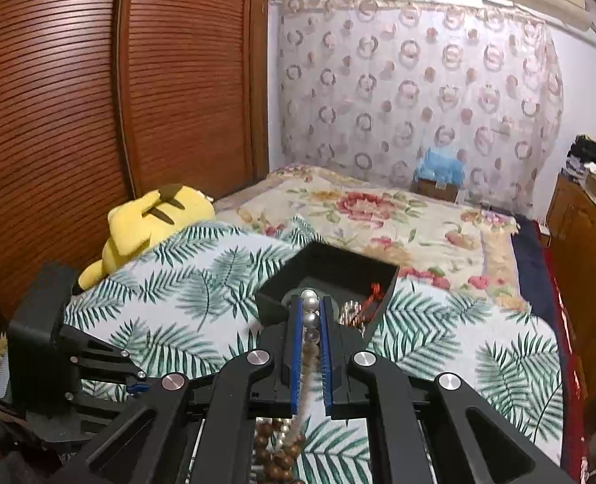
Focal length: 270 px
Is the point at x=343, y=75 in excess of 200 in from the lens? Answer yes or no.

no

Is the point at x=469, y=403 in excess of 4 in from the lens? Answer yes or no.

no

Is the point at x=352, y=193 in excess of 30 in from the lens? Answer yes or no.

yes

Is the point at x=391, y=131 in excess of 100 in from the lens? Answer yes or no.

no

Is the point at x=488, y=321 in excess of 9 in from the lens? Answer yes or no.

yes

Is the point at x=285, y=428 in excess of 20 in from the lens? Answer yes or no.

no

